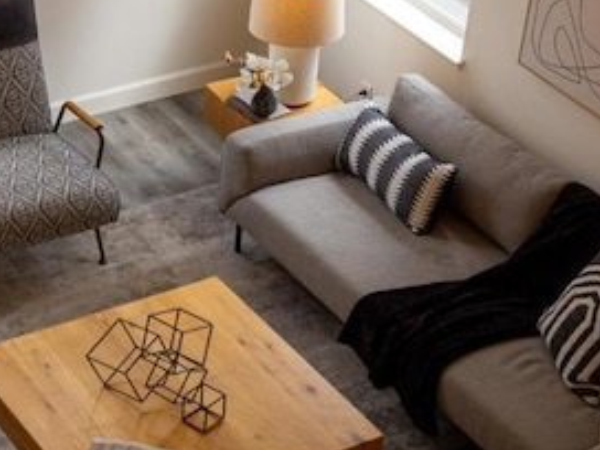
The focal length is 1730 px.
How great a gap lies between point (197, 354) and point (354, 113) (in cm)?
169

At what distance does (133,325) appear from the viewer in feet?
20.1

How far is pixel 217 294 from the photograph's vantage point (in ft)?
20.9

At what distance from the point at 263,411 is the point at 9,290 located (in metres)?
1.58

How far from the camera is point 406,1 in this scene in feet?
25.4

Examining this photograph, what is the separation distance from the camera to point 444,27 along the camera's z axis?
7568 mm

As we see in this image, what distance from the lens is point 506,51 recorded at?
7096mm

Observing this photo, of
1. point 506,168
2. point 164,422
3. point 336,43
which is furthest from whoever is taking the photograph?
point 336,43

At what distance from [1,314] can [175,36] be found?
2040 mm

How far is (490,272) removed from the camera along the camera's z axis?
657 cm

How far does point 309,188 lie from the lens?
7.08m

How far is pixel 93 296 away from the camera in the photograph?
22.7 feet

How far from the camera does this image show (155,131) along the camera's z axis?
8.12 meters

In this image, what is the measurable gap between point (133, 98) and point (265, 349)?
2527 millimetres

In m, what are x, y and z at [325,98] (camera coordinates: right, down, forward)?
(0.11, -0.57, 7.75)

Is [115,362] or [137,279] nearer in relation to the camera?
[115,362]

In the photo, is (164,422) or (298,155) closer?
(164,422)

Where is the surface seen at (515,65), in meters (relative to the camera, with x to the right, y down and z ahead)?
(0.88, -0.65, 7.07)

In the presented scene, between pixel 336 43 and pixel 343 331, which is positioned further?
pixel 336 43

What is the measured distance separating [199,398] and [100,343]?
0.46 metres

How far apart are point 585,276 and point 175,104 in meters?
2.78

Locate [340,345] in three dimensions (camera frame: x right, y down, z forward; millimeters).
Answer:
(159, 469, 6752)

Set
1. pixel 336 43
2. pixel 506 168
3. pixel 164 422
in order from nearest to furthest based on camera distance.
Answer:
pixel 164 422 → pixel 506 168 → pixel 336 43
